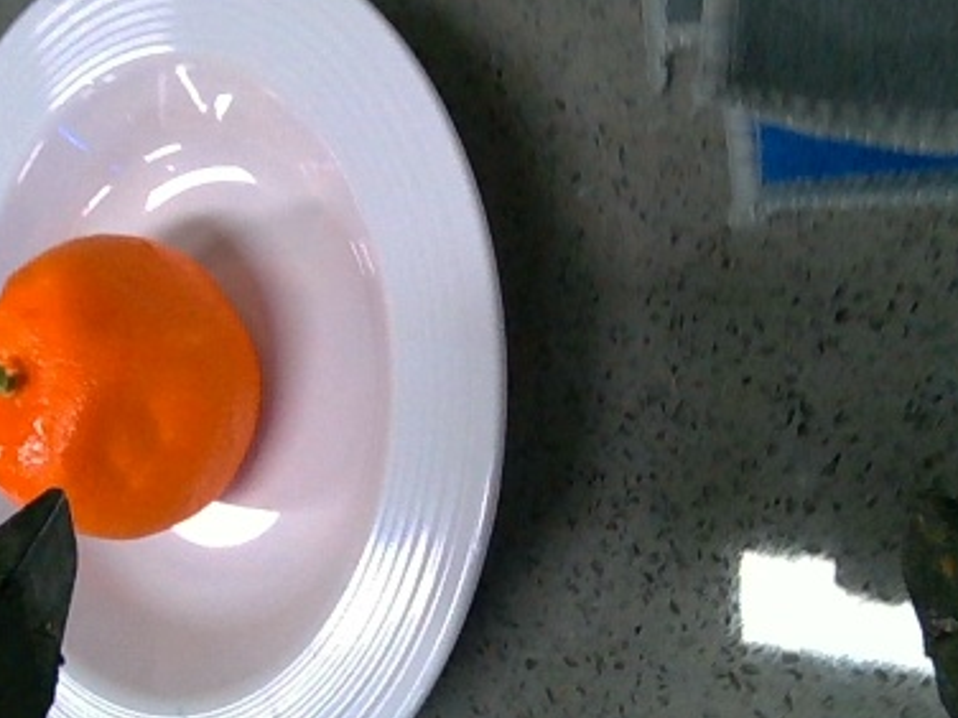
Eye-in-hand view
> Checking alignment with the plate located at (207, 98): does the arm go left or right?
left
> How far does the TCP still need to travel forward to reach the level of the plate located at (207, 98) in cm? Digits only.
17.6
